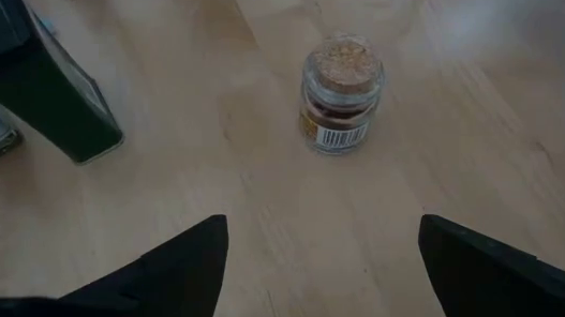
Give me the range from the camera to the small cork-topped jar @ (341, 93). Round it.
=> ~0.16m.
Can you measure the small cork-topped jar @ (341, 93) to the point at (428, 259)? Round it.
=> ~0.09m.
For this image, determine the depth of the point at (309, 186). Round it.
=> ~0.20m.
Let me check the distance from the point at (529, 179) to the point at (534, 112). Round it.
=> ~0.05m.
